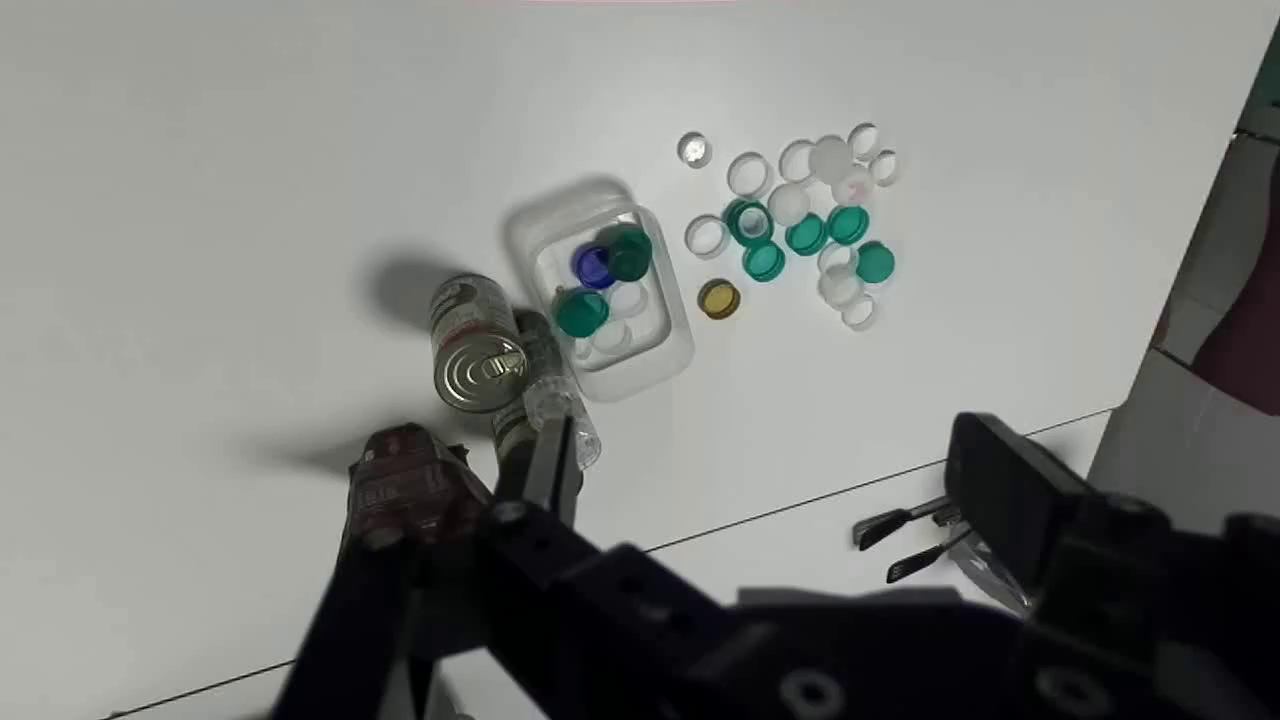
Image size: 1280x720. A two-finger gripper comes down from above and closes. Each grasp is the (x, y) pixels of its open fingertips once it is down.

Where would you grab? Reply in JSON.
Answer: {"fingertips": [[592, 225], [637, 285]]}

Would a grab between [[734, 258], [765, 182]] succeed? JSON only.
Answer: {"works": true}

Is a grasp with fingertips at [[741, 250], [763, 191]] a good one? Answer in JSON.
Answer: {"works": true}

